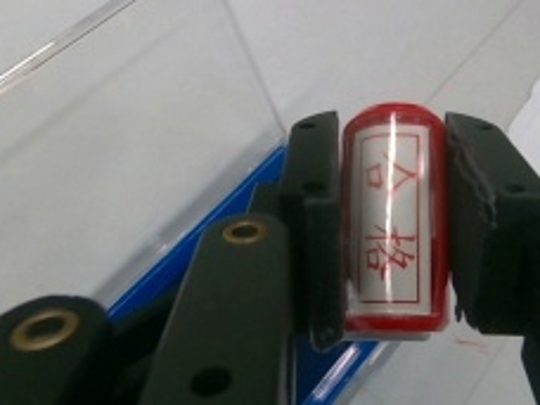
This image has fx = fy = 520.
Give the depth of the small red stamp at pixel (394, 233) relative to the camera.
9.9cm
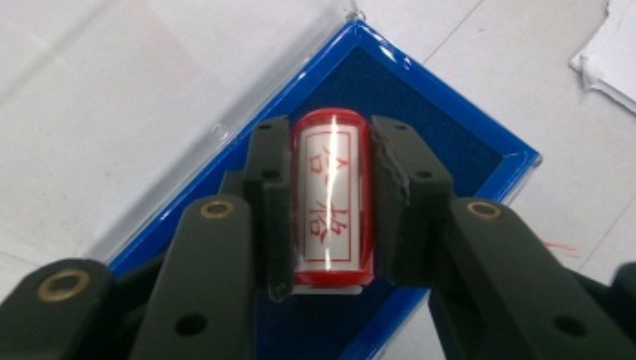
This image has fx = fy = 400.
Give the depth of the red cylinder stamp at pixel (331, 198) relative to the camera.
10.3cm
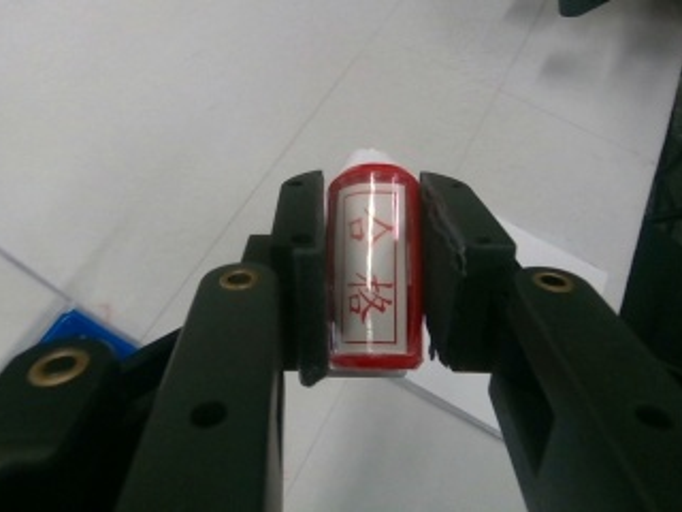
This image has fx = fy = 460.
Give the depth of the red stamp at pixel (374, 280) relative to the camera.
10.2cm
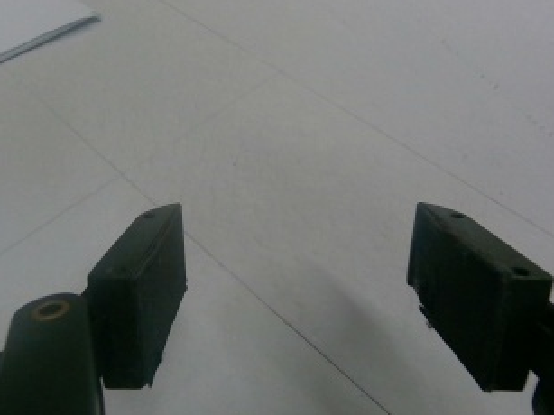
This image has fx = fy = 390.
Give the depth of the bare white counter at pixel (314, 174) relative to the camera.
15.6cm
